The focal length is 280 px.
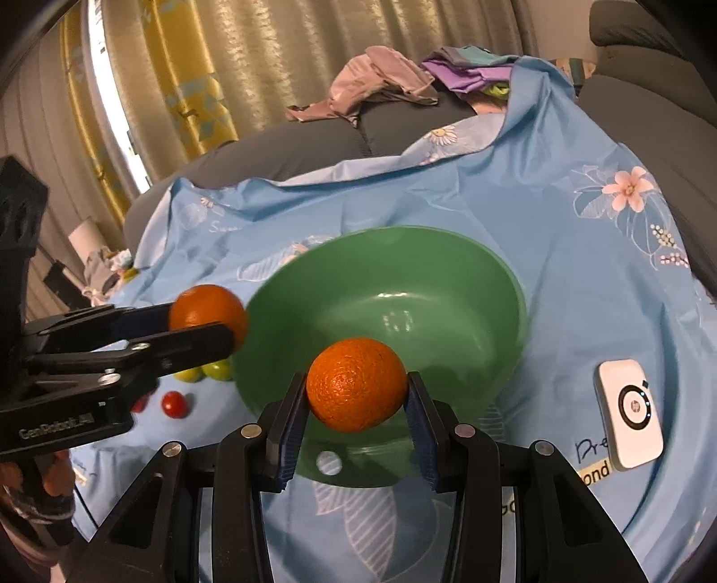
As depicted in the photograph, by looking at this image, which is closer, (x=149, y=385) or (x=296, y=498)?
(x=149, y=385)

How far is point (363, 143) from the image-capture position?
0.550 meters

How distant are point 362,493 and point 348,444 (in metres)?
0.076

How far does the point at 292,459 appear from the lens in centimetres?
7.6

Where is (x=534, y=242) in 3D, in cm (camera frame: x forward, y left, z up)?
(30.6, -23.6, 8.6)

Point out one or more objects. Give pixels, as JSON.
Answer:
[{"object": "curtains", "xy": [166, 82]}]

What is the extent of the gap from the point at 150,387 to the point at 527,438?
0.218 metres

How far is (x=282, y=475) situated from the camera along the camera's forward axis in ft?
0.217

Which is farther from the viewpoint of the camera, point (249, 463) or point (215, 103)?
point (215, 103)

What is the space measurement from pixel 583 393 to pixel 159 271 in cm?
77.1

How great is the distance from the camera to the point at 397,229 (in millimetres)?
252

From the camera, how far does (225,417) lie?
22.7cm

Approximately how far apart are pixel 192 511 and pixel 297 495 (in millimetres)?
133

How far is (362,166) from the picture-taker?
0.530 m

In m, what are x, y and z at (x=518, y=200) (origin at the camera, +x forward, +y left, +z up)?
(0.401, -0.284, 0.189)

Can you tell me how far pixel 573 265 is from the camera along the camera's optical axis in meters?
0.260

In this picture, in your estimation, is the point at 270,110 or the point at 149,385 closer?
the point at 149,385

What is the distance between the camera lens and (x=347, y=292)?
0.916 ft
